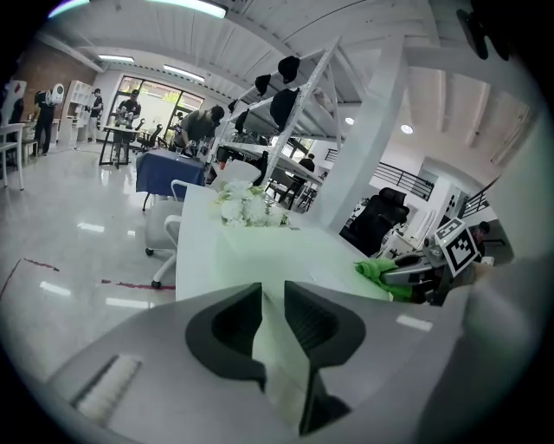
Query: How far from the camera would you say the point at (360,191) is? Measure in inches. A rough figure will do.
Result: About 32 inches.
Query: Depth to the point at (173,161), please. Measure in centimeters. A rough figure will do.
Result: About 105 centimeters.
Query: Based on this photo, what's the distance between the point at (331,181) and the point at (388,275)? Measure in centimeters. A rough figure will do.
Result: About 77 centimeters.
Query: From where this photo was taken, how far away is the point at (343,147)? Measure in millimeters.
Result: About 792 millimeters.
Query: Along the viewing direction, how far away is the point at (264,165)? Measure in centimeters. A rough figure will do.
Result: About 68 centimeters.
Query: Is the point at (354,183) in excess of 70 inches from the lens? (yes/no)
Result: No.
